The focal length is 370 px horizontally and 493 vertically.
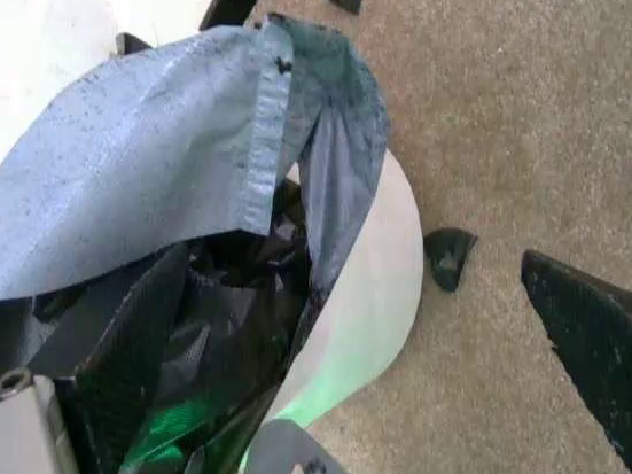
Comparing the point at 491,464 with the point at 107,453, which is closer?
the point at 107,453

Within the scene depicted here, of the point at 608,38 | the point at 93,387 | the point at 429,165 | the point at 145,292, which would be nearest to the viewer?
the point at 93,387

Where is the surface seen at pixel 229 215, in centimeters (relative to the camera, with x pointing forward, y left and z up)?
(11.3, 2.6, 0.5)

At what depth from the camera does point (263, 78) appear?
0.109m

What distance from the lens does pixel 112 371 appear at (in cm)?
7.7

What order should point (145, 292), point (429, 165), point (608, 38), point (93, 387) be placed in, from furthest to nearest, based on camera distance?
point (429, 165) → point (608, 38) → point (145, 292) → point (93, 387)

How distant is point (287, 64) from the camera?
111 millimetres

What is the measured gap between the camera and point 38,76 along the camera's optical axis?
452 millimetres

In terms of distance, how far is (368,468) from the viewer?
1.232 feet

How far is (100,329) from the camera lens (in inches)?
3.07

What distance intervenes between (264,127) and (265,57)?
0.015m

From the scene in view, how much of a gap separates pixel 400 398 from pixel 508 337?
0.109m

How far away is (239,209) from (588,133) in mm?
265

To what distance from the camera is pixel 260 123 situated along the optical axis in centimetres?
11.1

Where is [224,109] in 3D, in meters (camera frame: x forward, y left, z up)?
(0.106, 0.026, 0.027)

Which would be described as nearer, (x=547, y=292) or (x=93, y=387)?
(x=93, y=387)

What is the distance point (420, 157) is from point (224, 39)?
0.268 metres

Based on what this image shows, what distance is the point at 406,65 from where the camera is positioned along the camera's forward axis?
35.5 centimetres

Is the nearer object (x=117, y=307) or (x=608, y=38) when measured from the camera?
(x=117, y=307)

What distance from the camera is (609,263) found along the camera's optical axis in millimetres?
254

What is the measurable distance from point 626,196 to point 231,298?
270mm

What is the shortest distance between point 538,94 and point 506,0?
64 mm

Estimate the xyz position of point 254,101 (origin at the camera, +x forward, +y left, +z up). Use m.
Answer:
(0.110, 0.018, 0.030)
